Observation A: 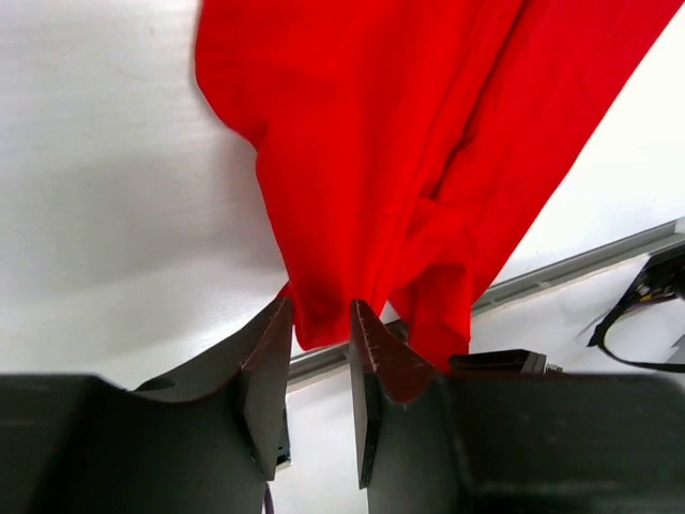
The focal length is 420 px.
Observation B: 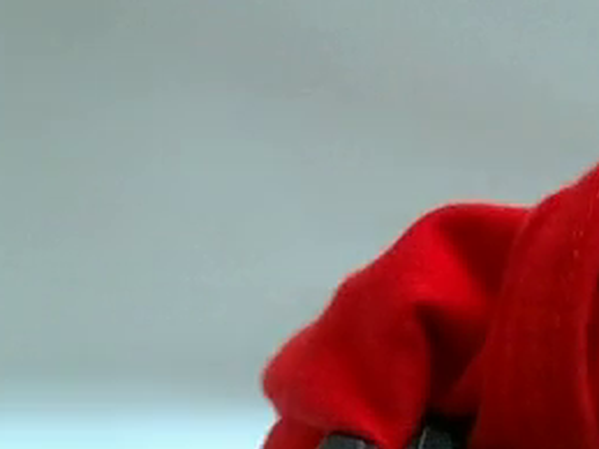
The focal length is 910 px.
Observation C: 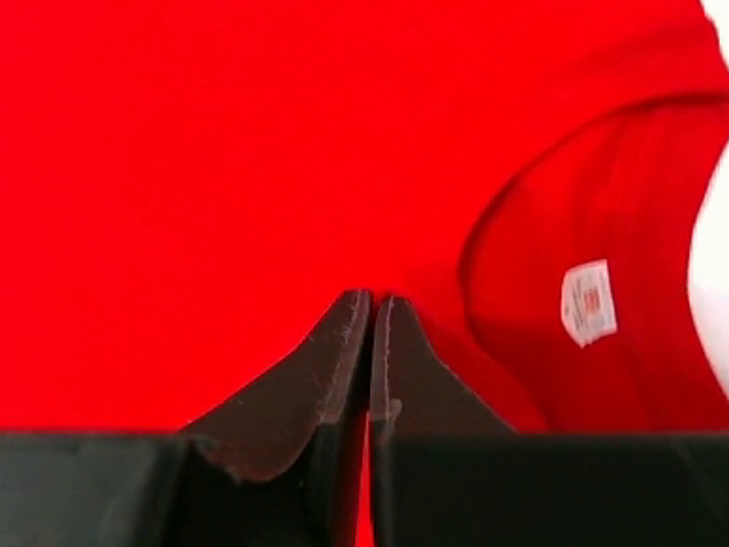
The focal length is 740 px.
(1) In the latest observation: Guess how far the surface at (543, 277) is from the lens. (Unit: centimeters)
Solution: 26.9 cm or so.
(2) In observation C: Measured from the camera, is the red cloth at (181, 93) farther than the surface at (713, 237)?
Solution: yes
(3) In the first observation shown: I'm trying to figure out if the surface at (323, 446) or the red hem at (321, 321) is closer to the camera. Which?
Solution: The red hem at (321, 321) is nearer the lens.
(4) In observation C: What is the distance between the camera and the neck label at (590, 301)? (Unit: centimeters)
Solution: About 26.4 cm from the camera.
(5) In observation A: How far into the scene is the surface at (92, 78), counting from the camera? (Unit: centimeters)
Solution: 14.1 cm or so.
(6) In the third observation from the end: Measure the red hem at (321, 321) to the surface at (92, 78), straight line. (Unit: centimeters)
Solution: That's roughly 12.8 cm.
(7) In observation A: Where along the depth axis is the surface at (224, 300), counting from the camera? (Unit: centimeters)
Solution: Its depth is about 23.1 cm.
